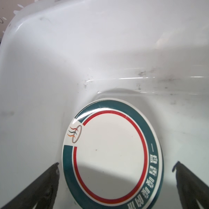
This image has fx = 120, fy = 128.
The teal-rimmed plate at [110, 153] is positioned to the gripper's left.
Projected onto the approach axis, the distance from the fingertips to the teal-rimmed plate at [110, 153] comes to 8.8 cm.
